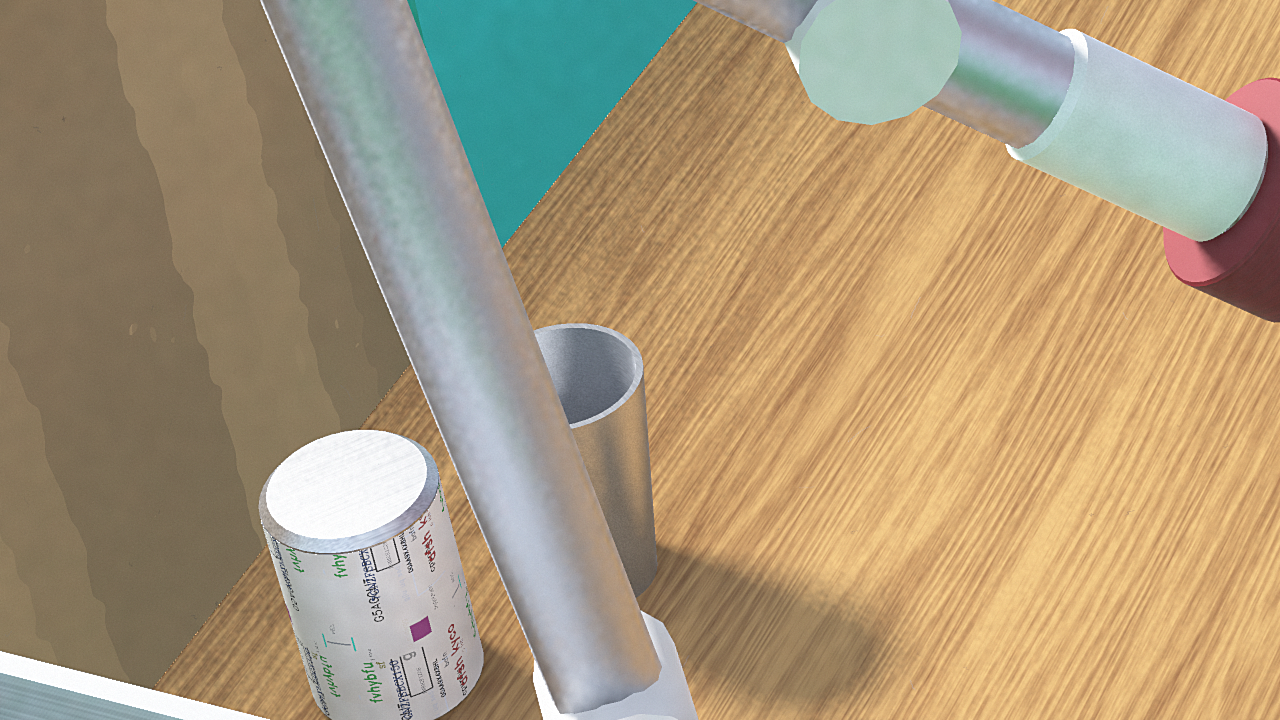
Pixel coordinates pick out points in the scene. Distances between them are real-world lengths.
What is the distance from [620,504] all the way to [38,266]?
507 mm

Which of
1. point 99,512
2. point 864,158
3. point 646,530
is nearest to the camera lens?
point 646,530

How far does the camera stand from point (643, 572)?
143.4 cm

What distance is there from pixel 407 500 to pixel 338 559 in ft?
0.120

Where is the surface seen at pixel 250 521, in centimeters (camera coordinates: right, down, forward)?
(-23.4, 9.7, 201.7)

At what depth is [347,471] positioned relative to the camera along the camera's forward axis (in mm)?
1360

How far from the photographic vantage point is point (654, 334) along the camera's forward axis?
1.578 m

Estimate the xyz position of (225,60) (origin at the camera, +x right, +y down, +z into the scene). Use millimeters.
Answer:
(-235, -170, 1906)

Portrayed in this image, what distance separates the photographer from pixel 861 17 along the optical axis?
3.387 ft

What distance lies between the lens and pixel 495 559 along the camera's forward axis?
3.693ft

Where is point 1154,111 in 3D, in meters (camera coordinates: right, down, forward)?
(0.165, -0.080, 1.080)

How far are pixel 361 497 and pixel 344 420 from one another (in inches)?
29.64

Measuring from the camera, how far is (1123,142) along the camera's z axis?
1078 millimetres

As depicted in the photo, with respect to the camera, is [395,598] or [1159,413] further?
[1159,413]

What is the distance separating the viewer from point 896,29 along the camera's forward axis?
1038mm

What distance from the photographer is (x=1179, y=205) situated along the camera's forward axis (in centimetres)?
109.5

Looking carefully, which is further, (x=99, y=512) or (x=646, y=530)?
(x=99, y=512)

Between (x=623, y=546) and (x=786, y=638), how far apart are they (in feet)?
0.258

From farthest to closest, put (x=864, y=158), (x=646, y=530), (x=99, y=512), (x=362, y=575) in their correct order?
(x=99, y=512), (x=864, y=158), (x=646, y=530), (x=362, y=575)

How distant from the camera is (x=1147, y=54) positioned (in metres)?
1.694

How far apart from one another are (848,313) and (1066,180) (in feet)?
1.563

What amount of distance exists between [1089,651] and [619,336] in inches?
9.18
